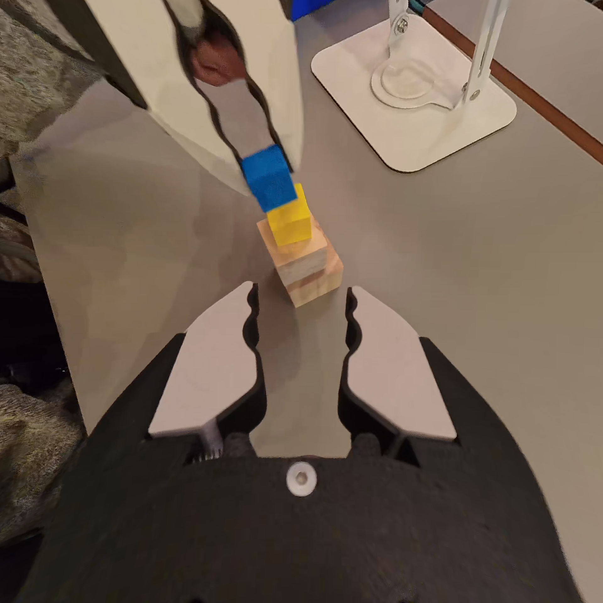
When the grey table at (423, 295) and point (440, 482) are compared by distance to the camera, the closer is point (440, 482).
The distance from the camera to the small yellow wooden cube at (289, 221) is 149 mm.
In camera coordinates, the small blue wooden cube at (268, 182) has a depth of 122 mm.
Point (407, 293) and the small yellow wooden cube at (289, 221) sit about 153 mm from each other.
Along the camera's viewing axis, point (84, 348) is 259 mm out.
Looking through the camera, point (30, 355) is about 274 mm away.
